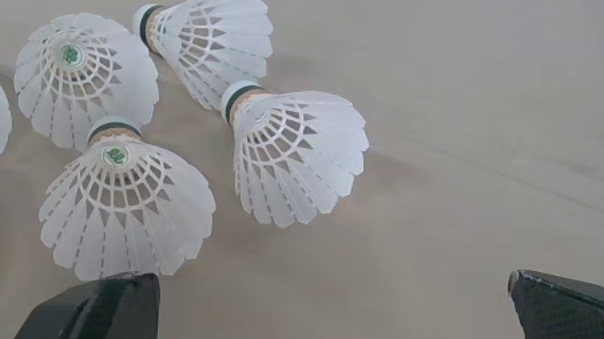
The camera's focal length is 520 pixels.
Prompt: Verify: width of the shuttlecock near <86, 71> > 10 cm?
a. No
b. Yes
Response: a. No

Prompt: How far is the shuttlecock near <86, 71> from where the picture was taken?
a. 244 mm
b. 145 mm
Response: a. 244 mm

